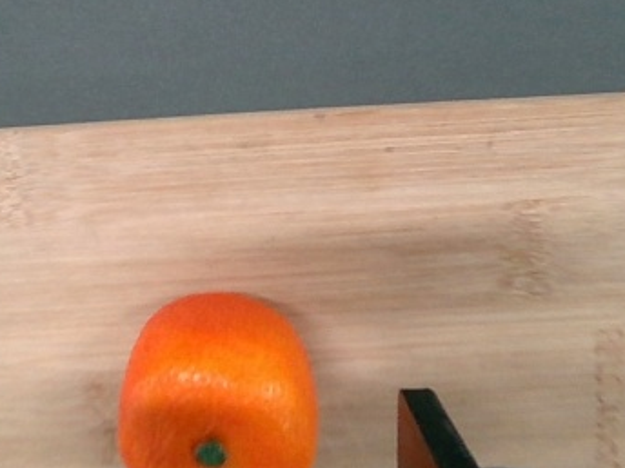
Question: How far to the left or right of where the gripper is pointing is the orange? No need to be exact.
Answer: right: 5 mm

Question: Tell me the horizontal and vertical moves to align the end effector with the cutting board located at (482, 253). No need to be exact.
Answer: right: 97 mm, then up: 25 mm

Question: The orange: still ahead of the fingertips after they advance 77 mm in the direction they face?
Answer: no

